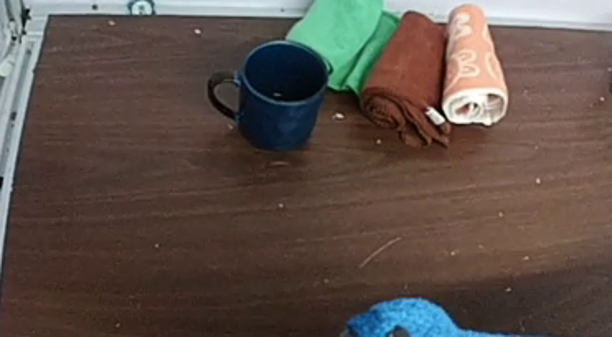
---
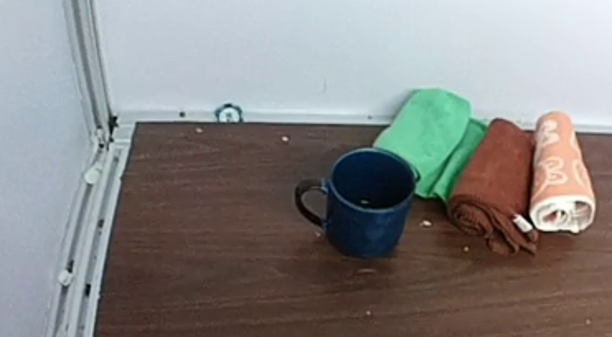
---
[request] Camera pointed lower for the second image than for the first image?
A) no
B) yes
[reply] A) no
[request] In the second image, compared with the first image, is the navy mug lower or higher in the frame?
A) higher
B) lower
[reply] B) lower
